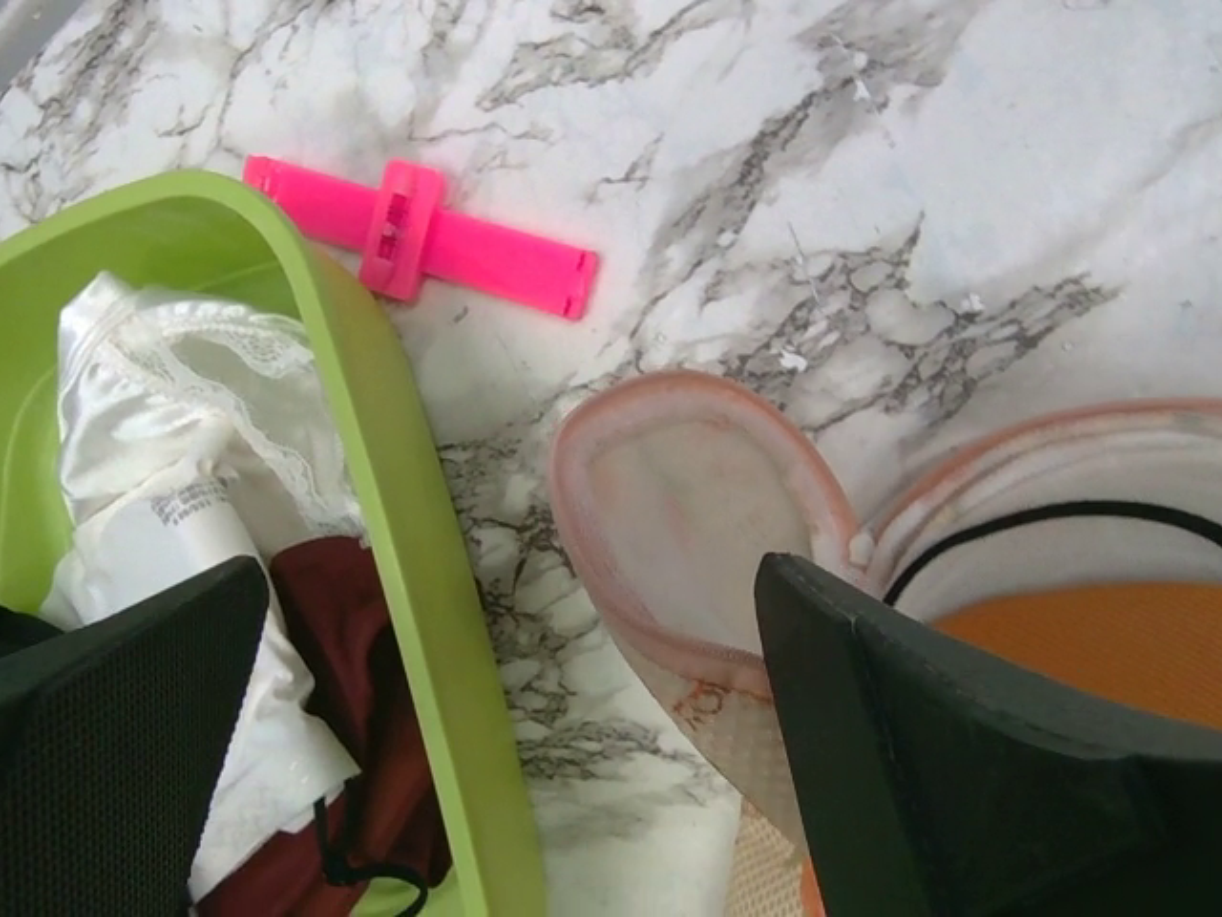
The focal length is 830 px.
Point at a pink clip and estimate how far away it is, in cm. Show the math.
Position in the image: (415, 239)
Endpoints: (384, 295), (444, 182)
Size in the image = √((444 − 384)² + (295 − 182)²) = 128 px
Actual size ≈ 4.8 cm
Depth = focal length × actual size ÷ size in the image = 830 × 4.8 ÷ 128 = 31.1 cm
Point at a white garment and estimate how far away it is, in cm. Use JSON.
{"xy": [201, 463], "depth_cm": 29.2}
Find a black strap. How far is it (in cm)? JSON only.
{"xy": [1085, 507], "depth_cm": 22.0}
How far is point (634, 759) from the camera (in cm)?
30.9
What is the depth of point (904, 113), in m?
0.25
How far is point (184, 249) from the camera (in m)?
0.30
